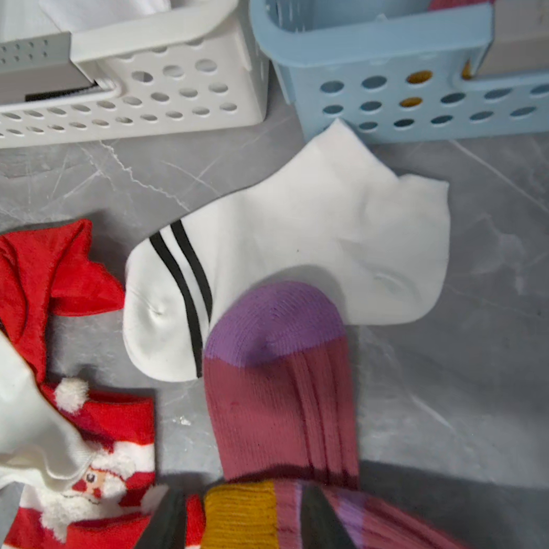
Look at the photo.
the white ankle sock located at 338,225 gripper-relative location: Right by 5 centimeters, up by 4 centimeters and forward by 11 centimeters.
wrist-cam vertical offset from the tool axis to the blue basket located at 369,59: Up by 10 centimeters.
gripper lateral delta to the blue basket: Right by 4 centimeters.
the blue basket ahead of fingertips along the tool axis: 6 centimeters.
